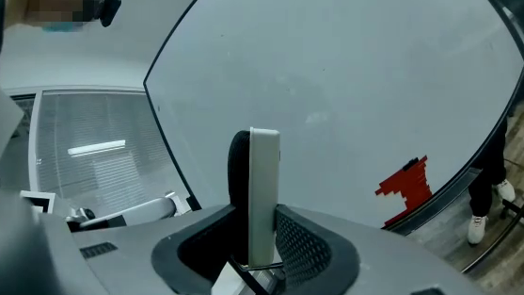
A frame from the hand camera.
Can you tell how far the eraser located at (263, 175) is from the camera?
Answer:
It's about 10.3 centimeters away.
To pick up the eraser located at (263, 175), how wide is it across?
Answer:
Just about 2.2 centimeters.
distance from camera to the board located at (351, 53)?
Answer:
Estimated at 19.9 centimeters.
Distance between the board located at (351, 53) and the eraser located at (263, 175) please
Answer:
Around 25.8 centimeters, point to point.
